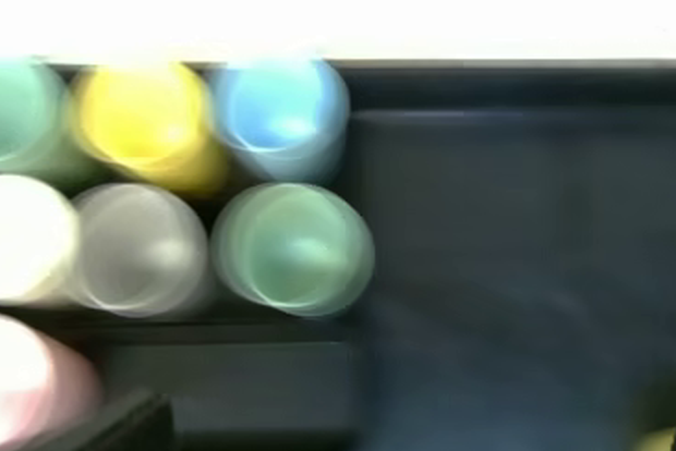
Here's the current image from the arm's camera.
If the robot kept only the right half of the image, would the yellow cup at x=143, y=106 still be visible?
no

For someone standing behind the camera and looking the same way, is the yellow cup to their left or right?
left

